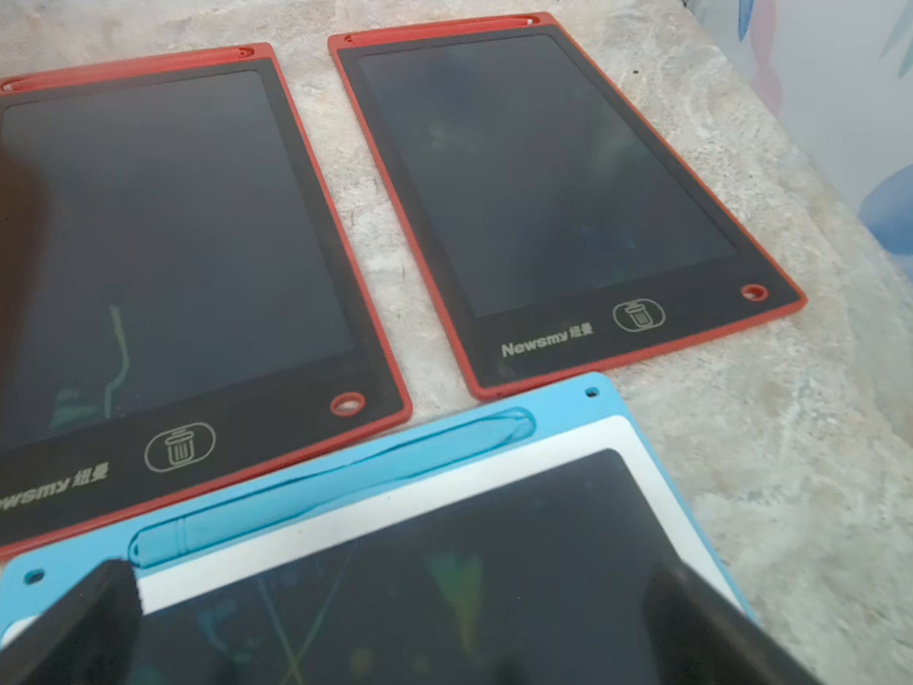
To line the gripper up with the writing tablet located at (163, 348), it needs to move 3.3 inches to the left.
Counting only the direction the gripper points, the writing tablet located at (163, 348) is ahead of the jaw tips by 3.7 inches.
